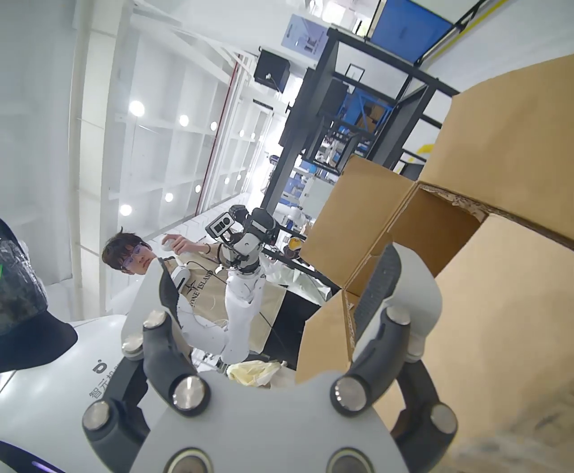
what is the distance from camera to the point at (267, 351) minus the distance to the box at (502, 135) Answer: 29.4 in
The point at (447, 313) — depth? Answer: 6.8 in
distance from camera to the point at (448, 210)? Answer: 14.9 in
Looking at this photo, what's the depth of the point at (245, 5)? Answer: 107.9 in
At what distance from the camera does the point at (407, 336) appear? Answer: 2.8 in
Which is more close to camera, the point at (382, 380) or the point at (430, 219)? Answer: The point at (382, 380)
